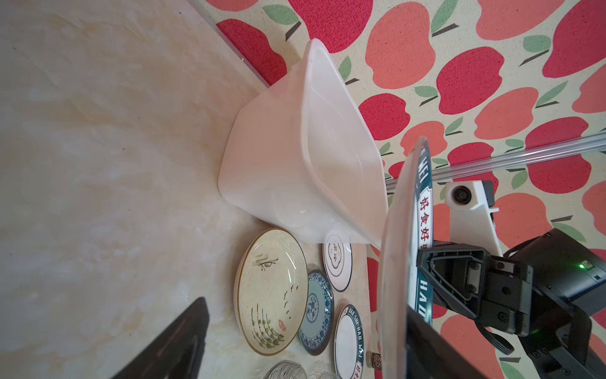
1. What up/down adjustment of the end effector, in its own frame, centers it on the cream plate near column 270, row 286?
0.224 m down
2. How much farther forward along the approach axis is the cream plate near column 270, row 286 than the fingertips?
0.193 m
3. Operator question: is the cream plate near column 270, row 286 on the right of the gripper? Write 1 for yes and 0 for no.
0
